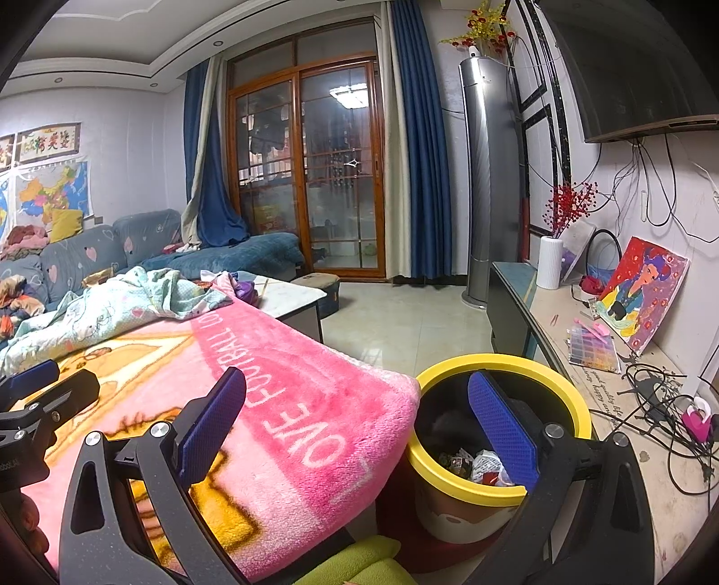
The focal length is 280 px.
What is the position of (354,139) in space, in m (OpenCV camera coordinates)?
(-0.028, -1.425, 2.233)

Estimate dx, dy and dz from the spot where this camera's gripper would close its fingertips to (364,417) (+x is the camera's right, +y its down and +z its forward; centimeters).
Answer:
(0.6, 8.6, 13.0)

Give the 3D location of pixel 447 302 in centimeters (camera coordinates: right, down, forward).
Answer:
(64.7, 5.1, 191.1)

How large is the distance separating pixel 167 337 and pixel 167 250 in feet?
8.06

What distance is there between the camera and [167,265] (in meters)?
1.88

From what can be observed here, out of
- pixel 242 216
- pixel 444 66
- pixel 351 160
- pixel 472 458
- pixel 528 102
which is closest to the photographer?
pixel 472 458

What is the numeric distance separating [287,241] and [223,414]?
235.5cm

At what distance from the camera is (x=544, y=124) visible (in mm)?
1086

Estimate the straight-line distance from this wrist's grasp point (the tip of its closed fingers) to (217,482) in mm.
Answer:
181

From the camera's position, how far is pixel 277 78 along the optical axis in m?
2.06

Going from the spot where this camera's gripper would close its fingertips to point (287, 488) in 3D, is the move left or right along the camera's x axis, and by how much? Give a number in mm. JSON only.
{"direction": "left", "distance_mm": 58}

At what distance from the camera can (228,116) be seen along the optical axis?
229.6cm

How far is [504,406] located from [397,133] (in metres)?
2.15

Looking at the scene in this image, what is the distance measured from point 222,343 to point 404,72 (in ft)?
7.27

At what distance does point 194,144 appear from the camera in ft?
7.10

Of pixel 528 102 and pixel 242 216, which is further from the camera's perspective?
pixel 242 216

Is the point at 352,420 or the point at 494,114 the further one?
the point at 494,114

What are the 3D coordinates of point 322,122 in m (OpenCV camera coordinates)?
(-0.331, -1.639, 2.234)

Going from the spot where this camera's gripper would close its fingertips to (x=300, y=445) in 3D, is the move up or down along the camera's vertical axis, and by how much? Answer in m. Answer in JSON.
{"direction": "down", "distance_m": 0.102}

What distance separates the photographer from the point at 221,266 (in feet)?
5.56

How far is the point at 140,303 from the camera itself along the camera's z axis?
48.9cm

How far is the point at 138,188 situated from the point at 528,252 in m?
3.94

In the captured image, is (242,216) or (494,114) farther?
(242,216)

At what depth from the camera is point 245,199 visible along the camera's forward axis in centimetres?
268.9

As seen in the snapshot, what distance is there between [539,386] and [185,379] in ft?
1.74

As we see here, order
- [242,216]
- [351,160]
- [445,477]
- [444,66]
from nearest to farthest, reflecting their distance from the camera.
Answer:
[445,477]
[444,66]
[351,160]
[242,216]

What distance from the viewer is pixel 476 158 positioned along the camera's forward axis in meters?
1.53
